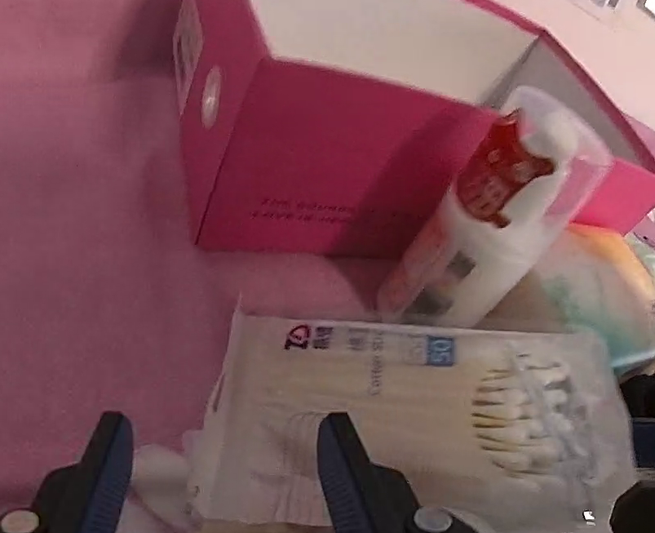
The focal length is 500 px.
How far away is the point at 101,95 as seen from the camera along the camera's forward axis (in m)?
0.256

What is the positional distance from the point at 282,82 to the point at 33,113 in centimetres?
16.5

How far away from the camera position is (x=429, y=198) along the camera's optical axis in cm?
21.4

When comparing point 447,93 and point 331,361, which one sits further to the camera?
point 447,93

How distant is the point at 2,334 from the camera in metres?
0.145

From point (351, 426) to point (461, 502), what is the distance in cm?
5.6

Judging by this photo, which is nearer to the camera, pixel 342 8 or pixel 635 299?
pixel 635 299

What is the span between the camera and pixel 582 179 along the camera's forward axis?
159mm

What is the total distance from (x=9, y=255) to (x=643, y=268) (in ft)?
1.051

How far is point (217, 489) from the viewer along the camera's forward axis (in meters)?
0.139

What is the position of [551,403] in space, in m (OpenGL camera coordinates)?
(0.079, -0.044, -0.157)

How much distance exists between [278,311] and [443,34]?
26.2 cm

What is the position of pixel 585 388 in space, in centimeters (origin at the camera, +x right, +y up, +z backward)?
(9.6, -4.2, -16.3)

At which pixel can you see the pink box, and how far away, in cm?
[325, 154], 17.8 cm

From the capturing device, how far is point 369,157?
18.4 cm

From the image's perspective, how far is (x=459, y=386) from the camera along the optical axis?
0.161 meters

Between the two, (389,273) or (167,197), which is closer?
(167,197)

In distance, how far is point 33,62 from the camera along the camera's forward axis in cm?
26.1
